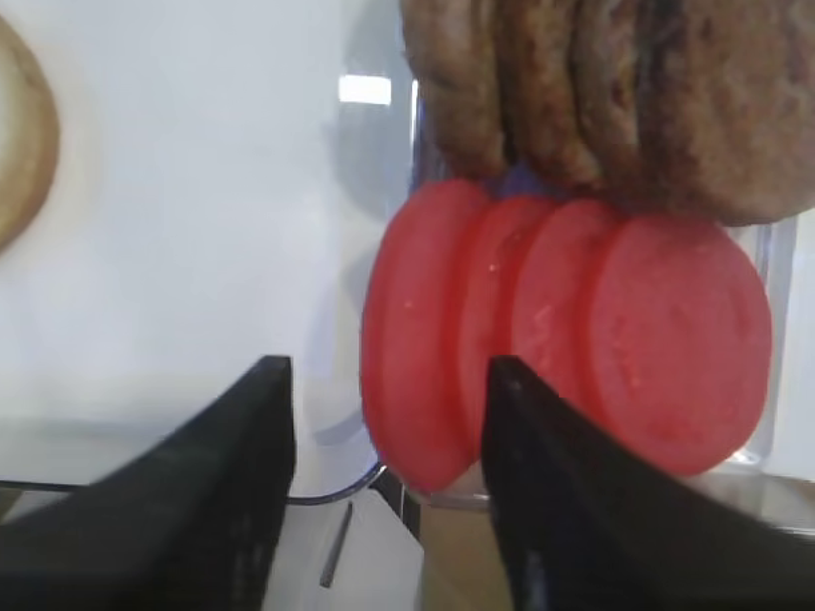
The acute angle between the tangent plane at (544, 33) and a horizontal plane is 24 deg.
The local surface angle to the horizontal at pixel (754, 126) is 36 deg.
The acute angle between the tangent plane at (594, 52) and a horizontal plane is 31 deg.
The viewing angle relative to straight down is 3 deg.
